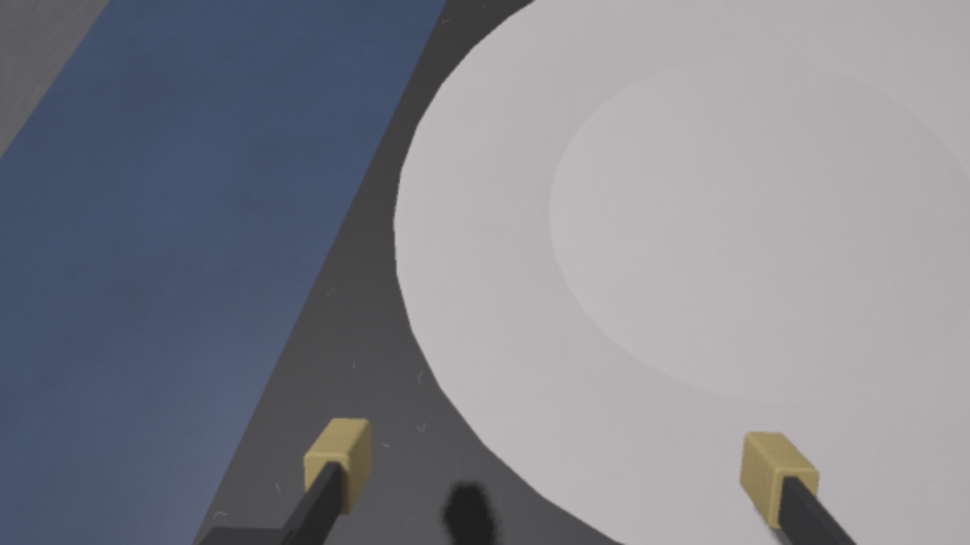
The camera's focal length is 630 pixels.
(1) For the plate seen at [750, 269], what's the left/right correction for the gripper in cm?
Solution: 7.2 centimeters to the right or so.
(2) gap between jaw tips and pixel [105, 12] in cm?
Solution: 36.1 centimeters, roughly.
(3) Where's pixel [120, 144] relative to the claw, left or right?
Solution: Looks like left.
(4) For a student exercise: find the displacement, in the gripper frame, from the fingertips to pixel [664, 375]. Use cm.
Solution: Roughly 3.8 centimeters to the right, 0.1 centimeters up and 5.6 centimeters forward.
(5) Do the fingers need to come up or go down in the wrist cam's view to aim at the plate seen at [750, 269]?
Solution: The answer is up.
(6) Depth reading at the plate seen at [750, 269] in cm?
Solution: Depth: 22.3 centimeters.
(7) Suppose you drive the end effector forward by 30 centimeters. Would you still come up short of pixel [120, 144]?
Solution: no
